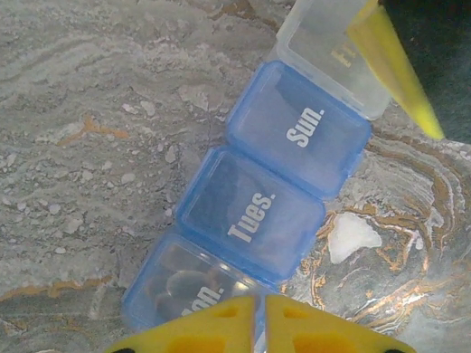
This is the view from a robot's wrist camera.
fingertip offset to the weekly pill organizer at (250,213): Left: 0 cm / up: 2 cm / forward: 2 cm
